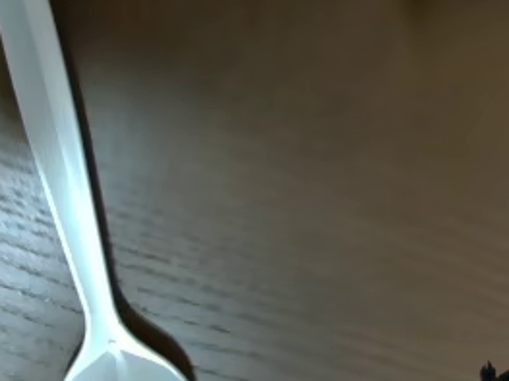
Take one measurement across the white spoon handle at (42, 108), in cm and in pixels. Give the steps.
True size ≈ 1.2 cm
Endpoints: (22, 114), (75, 100)
Apparent size = √((75 - 22)² + (114 - 100)²) = 55 px
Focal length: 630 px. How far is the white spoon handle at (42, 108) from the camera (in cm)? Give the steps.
Depth = focal length × true size / apparent size = 630 × 1.2 / 55 = 13.7 cm
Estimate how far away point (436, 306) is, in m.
0.17
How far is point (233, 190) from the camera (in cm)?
15.0
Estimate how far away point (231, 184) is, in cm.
14.9
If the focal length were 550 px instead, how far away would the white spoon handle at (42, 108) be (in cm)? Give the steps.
Depth = focal length × true size / apparent size = 550 × 1.2 / 55 = 12.0 cm
